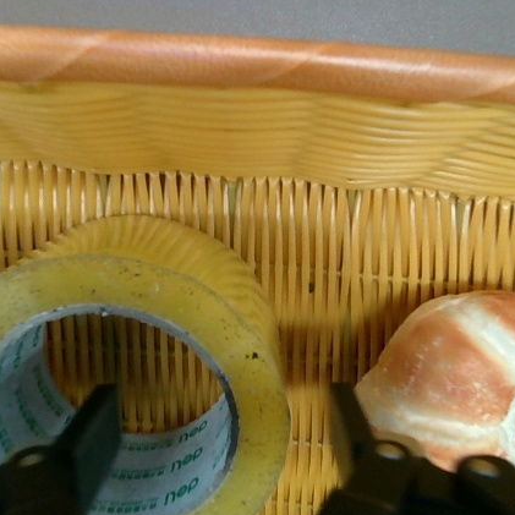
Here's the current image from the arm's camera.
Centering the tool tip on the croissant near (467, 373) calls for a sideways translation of 78 millimetres right.
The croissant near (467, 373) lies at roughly 149 millimetres from the camera.
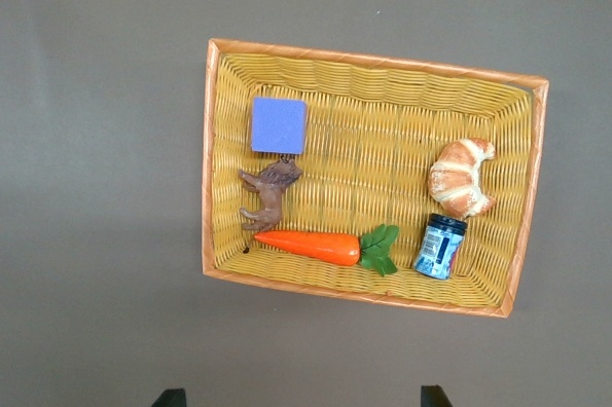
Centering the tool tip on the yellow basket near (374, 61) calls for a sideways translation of 63 millimetres right.
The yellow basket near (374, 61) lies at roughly 445 millimetres from the camera.
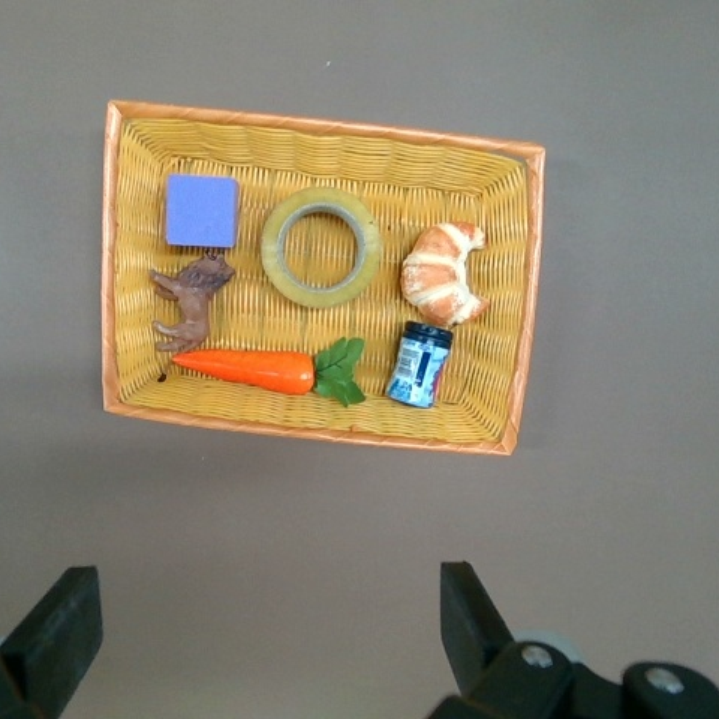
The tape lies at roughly 541 millimetres from the camera.
